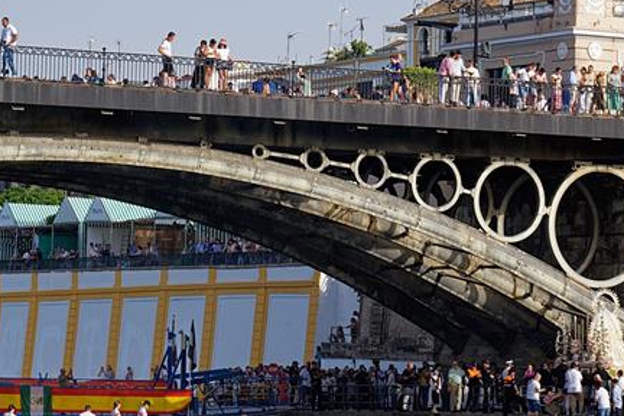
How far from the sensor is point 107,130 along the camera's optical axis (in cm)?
5292

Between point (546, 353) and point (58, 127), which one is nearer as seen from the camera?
point (58, 127)

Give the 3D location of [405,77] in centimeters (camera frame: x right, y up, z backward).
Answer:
(232, 325, -5605)

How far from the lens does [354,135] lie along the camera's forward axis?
55.4 meters

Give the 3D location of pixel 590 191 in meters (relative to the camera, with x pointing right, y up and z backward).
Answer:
(7.70, 0.47, -62.14)

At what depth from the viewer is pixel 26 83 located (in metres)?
50.4

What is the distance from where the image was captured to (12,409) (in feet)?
226

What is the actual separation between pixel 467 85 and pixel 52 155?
11.3 meters

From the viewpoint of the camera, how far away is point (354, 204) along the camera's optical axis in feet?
180

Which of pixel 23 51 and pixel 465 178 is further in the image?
pixel 465 178

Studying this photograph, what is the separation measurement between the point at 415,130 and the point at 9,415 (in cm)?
1753

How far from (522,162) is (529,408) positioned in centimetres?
669

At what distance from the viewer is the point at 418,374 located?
66.6m

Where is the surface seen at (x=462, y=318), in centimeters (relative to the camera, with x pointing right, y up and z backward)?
(430, -315, -6399)

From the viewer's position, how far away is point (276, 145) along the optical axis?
180 feet

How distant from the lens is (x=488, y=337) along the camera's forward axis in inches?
2541

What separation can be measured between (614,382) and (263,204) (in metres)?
10.5

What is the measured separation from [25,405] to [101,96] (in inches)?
1097

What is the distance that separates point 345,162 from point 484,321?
27.8ft

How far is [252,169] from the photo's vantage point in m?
53.7
